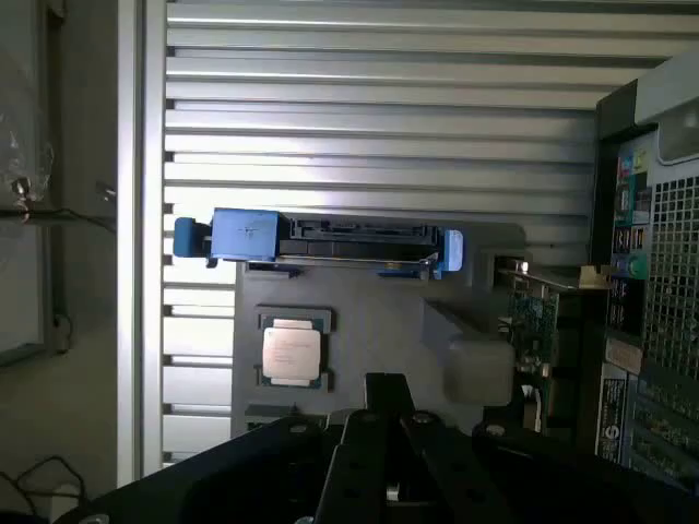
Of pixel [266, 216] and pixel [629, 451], pixel [629, 451] is lower.
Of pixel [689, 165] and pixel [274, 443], pixel [689, 165] is lower.
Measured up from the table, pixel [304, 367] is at 21 millimetres.
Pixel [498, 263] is 42 millimetres above the table.
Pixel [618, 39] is 0 millimetres above the table.
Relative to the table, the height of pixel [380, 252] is 154 millimetres.
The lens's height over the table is 330 millimetres.
